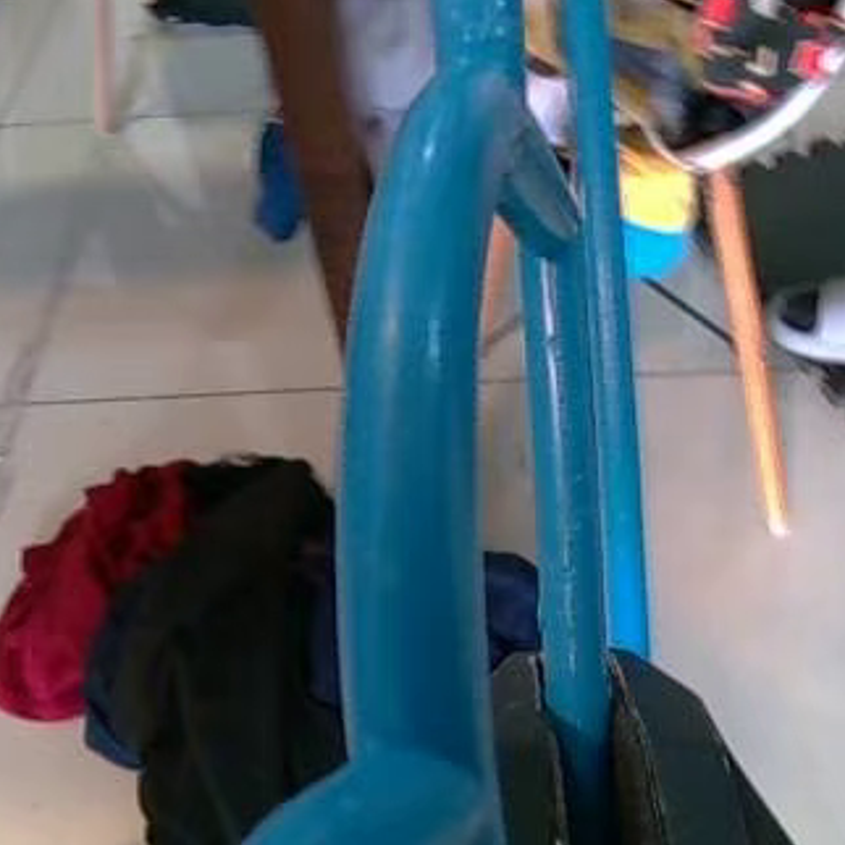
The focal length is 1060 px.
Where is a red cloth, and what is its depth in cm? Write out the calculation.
Pixel: (135, 518)
Opposite edges: (8, 712), (147, 468)
Apparent span = √((147 − 8)² + (712 − 468)²) = 281 px
Physical span ≈ 24.4 cm
Distance = focal length × physical span / apparent span = 1060 × 24.4 / 281 = 92.0 cm
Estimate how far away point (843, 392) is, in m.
1.104
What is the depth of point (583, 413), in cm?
9.7
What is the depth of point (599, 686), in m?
0.089
